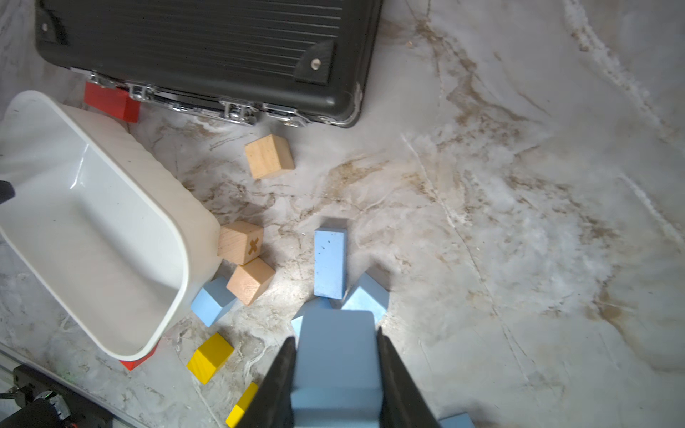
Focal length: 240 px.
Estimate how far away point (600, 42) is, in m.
0.17
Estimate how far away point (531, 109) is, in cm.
18.4
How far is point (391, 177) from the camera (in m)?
0.22
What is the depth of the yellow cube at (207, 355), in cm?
24.8
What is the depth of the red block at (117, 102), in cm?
26.1
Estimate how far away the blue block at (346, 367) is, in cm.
7.7
